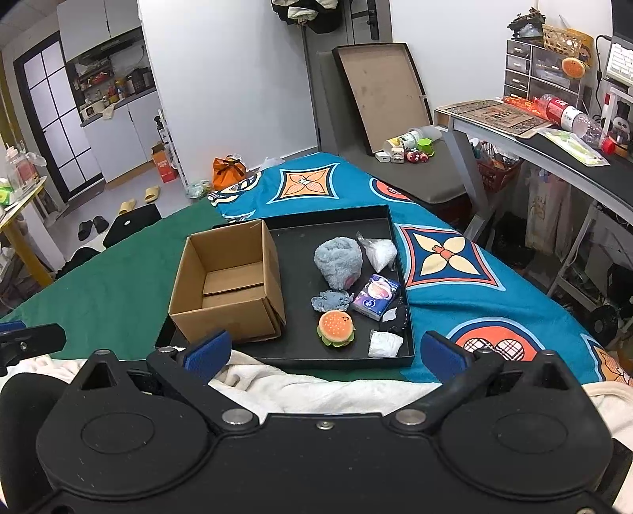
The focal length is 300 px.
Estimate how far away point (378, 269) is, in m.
0.452
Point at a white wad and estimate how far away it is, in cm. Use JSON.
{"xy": [385, 343], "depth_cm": 36.2}
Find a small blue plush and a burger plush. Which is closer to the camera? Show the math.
Small blue plush: at (330, 301), depth ≈ 42.9 cm
Burger plush: at (335, 328), depth ≈ 38.6 cm
Compare the depths: 38.6 < 42.9
Closer: burger plush
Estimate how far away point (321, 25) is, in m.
1.046
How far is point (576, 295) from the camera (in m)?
0.565
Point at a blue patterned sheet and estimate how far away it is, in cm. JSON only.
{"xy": [467, 285], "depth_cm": 43.9}
